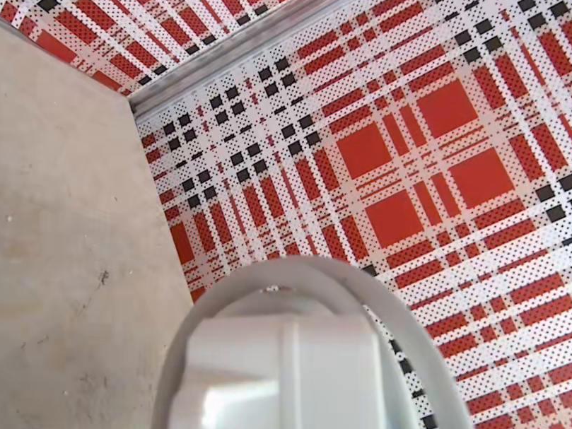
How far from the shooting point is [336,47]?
0.81 m

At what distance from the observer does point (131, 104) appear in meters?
0.87

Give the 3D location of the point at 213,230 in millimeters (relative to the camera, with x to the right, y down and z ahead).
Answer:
(-129, 25, 838)

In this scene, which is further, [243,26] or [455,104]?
[243,26]

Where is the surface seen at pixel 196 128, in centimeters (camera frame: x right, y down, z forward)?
(-16.5, -14.9, 86.6)

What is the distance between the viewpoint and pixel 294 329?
0.263ft

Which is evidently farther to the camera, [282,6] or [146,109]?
[146,109]

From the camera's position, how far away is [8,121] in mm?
515

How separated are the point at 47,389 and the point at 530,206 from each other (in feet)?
2.15

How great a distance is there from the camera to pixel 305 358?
0.08 metres

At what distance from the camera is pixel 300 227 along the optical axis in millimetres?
796

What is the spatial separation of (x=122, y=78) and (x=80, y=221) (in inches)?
13.32

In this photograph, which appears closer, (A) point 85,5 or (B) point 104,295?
(B) point 104,295

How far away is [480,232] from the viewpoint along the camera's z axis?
72.1 cm

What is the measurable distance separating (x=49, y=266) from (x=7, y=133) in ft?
0.48

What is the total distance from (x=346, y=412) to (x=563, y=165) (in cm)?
74.5

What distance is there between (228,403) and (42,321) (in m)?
0.45

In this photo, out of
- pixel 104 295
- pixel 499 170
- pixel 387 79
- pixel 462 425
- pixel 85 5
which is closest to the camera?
pixel 462 425

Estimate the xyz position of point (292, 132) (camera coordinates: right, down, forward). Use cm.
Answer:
(1.0, -13.3, 81.7)

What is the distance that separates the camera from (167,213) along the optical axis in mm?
865

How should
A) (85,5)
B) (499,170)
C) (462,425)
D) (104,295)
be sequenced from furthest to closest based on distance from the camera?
(499,170), (85,5), (104,295), (462,425)

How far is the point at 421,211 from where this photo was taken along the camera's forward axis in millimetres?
748

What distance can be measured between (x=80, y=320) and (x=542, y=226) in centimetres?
62.7
